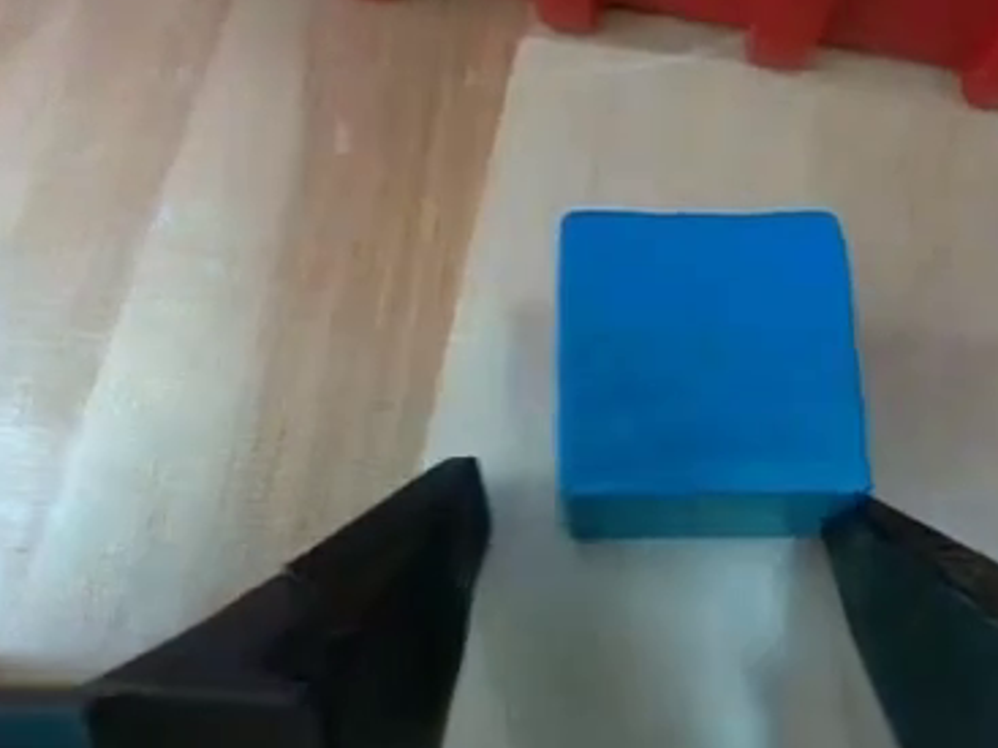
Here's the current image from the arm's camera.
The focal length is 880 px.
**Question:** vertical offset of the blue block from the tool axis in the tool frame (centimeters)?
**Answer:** 2.2 up

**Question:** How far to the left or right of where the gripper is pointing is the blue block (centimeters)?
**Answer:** 0.5 to the right

